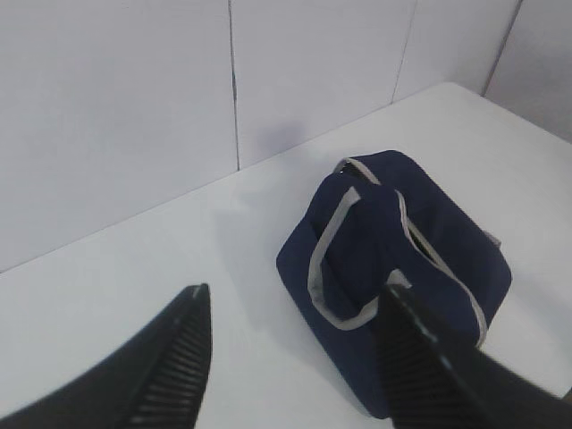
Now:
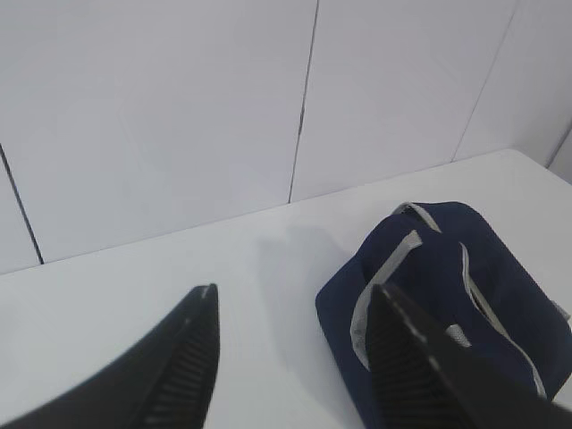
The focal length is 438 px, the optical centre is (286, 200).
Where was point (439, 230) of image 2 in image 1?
[376, 181]
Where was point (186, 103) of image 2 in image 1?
[110, 88]
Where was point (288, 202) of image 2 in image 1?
[238, 169]
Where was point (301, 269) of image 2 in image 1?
[259, 234]
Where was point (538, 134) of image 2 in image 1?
[470, 63]
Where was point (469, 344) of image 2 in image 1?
[410, 285]
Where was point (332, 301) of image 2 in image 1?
[289, 262]
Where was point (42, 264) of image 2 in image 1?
out of view
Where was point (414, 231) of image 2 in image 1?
[352, 188]
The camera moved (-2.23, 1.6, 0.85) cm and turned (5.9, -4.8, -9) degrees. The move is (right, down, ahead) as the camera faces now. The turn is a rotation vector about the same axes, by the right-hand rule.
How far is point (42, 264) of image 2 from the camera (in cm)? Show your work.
Match in image 1: out of view, so can't triangulate
Depth ~ 62.1 cm
